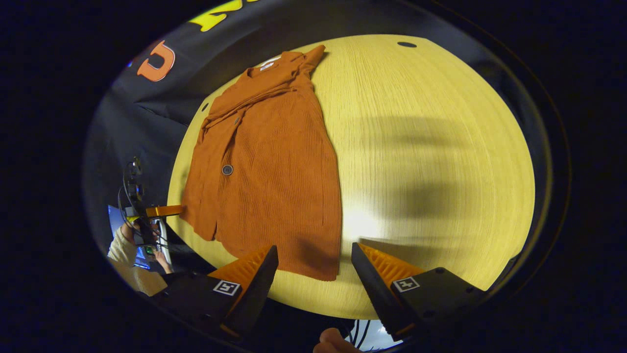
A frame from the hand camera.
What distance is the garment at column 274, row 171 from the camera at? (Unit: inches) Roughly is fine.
approx. 9 inches
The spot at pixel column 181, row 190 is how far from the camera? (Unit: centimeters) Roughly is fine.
approx. 42 centimeters
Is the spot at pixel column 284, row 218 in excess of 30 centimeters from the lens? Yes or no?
no
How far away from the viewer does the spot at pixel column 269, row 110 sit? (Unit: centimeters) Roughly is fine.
approx. 27 centimeters
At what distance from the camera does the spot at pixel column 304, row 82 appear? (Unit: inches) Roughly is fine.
approx. 9 inches
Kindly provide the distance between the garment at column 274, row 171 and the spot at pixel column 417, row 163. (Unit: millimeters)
approx. 187 millimeters
